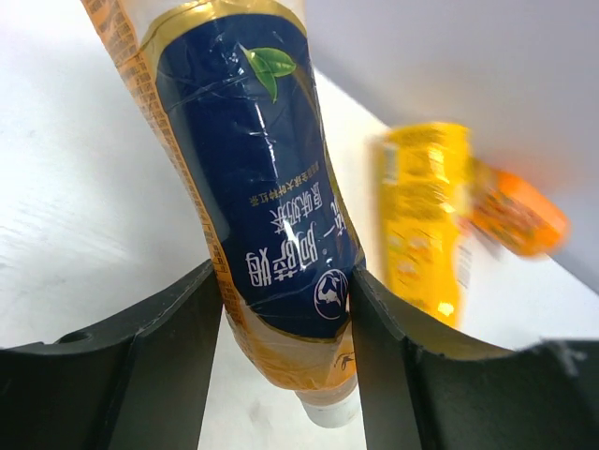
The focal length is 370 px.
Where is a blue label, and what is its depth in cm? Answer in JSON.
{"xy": [236, 79], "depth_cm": 9.3}
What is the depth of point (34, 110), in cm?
18.8
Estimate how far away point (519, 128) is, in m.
0.31
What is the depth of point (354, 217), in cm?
30.7
